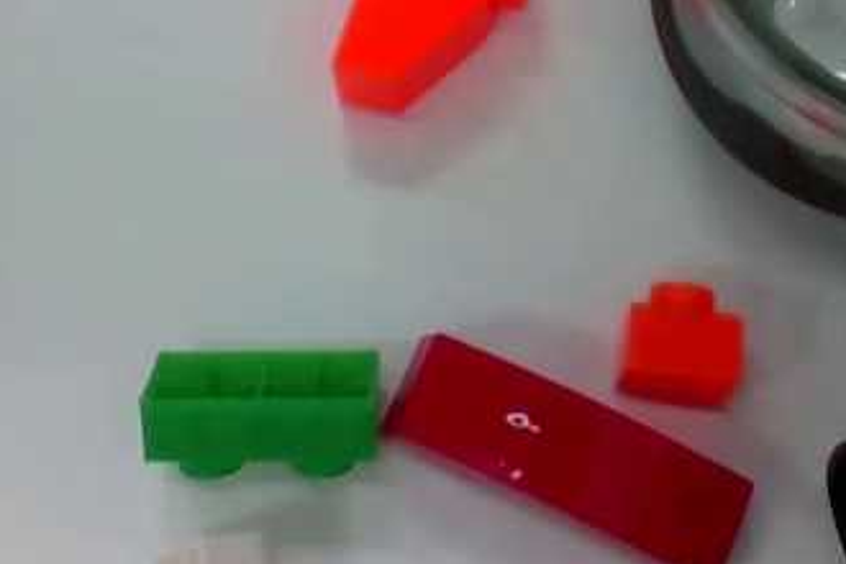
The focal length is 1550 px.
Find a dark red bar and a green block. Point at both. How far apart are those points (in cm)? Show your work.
Dark red bar: at (534, 437), depth ≈ 20.8 cm
Green block: at (219, 411), depth ≈ 20.5 cm
Difference in the image plane ≈ 4.2 cm
Depth difference = 20.8 - 20.5 = 0.3 cm
Total distance = sqrt(difference in the image plane^2 + depth difference^2) = sqrt(4.2^2 + 0.3^2) = 4.2 cm
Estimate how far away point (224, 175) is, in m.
0.231
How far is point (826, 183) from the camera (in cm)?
21.1
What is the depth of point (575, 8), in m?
0.239
